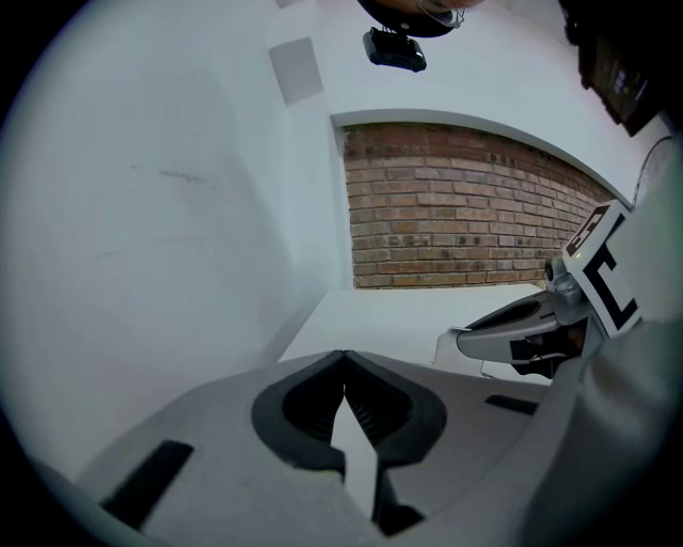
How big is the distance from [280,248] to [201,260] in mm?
249

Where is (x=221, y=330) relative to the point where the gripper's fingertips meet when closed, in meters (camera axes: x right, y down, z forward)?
(-0.220, 0.050, 0.127)

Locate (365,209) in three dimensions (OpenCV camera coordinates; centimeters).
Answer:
(10.6, -27.7, 68.6)

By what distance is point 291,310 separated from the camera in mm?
497

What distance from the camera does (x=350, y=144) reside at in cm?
62.5

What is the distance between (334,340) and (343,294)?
23.0 cm

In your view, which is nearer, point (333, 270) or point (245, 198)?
point (245, 198)

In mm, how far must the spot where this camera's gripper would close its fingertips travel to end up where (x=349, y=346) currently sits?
190

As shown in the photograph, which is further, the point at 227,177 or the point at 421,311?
the point at 421,311

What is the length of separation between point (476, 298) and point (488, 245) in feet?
1.407

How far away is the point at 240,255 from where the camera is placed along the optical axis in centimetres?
30.0

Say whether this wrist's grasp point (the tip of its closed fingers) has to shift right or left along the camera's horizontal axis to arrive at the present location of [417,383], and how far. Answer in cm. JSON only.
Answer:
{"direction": "right", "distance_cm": 2.6}

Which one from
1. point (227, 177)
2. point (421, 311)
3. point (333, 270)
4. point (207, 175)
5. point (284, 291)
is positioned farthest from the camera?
point (333, 270)

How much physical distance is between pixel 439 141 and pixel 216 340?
1026 millimetres

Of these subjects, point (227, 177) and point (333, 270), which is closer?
point (227, 177)

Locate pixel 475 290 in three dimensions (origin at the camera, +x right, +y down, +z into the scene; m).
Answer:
(0.452, 0.061, 0.452)

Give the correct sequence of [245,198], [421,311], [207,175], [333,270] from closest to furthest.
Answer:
1. [207,175]
2. [245,198]
3. [421,311]
4. [333,270]

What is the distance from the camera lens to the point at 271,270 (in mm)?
404

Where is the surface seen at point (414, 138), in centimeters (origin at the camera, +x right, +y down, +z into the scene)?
(33.0, -60.5, 56.8)

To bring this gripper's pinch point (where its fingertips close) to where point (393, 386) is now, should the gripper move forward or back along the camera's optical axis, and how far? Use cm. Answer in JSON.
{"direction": "back", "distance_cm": 5.0}

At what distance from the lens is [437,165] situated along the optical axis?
58.2cm

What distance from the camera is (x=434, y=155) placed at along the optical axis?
572mm

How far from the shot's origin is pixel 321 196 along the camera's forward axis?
0.497 m

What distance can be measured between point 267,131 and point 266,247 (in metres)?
0.344

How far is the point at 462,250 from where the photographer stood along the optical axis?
64.4 centimetres

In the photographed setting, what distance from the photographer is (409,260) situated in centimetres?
69.9

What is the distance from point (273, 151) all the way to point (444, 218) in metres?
0.715
